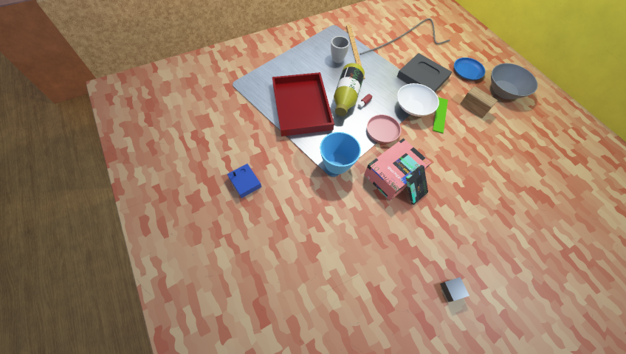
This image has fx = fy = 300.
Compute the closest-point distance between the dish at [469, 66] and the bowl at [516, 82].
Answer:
21 millimeters
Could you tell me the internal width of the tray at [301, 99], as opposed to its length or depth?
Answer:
121 millimeters
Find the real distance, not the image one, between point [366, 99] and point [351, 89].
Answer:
65 millimeters
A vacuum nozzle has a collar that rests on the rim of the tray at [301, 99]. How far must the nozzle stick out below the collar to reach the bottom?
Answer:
19 millimeters
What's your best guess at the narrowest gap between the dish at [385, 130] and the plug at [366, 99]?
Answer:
43 millimeters
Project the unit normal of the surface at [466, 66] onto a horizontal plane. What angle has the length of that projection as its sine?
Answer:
1 deg
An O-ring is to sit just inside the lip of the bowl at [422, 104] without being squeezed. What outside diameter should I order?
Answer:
103 millimeters
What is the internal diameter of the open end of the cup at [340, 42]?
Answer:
44 millimeters
